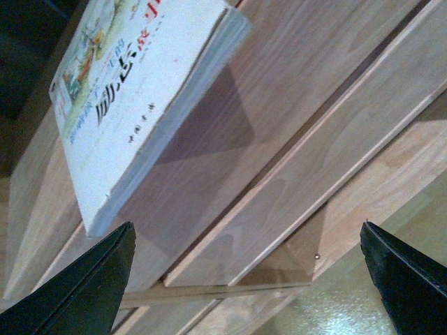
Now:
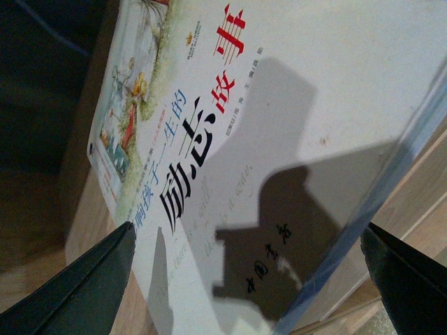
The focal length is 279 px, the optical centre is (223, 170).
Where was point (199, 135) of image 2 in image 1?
[126, 65]
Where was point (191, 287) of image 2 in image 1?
[101, 154]
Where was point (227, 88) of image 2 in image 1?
[145, 37]
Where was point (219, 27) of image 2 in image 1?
[149, 2]
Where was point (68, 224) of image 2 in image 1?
[18, 153]
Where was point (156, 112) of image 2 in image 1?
[105, 54]
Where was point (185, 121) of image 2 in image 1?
[120, 57]
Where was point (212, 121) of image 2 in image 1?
[134, 56]
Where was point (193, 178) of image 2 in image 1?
[117, 90]
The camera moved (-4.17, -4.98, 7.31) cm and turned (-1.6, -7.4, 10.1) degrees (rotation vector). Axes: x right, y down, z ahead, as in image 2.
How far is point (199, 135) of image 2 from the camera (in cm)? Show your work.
Match in image 1: (126, 65)
Lens distortion: small
With the camera's turn undone = (126, 65) rotated by (1.6, 7.4, -10.1) degrees = (147, 75)
Disparity in y = 75 - 135 = -60 px
Pixels from centre = 75 - 170 = -95 px
Depth = (focal length * move down - pixels from centre * move ahead) / disparity = (279 * (-4.98) - (-95) * 7.31) / (-60) = (-1389.42 - (-694.45)) / (-60) = -694.97 / (-60) = 11.6 cm
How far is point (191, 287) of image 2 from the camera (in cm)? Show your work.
Match in image 1: (101, 154)
Lens distortion: small
With the camera's turn undone = (101, 154) rotated by (1.6, 7.4, -10.1) degrees = (140, 165)
Disparity in y = 165 - 287 = -122 px
Pixels from centre = 165 - 170 = -5 px
Depth = (focal length * move down - pixels from centre * move ahead) / disparity = (279 * (-4.98) - (-5) * 7.31) / (-122) = (-1389.42 - (-36.55)) / (-122) = -1352.87 / (-122) = 11.1 cm
